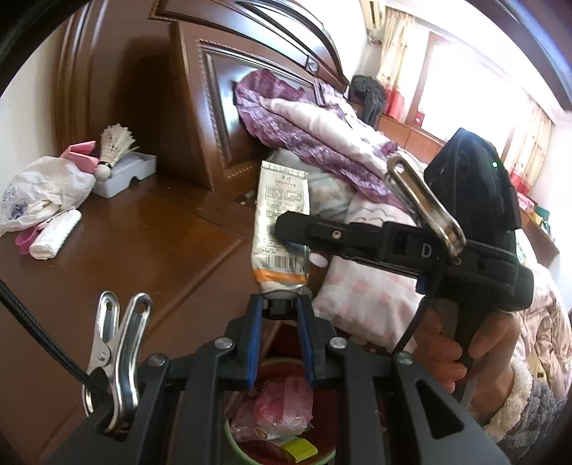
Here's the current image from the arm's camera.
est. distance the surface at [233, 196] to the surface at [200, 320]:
26 centimeters
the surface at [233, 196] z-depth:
37 centimeters
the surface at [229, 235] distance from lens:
24 centimeters
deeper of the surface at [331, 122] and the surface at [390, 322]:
the surface at [331, 122]
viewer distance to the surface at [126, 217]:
23 centimeters
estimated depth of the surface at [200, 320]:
15 centimeters
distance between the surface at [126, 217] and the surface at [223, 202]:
14 centimeters
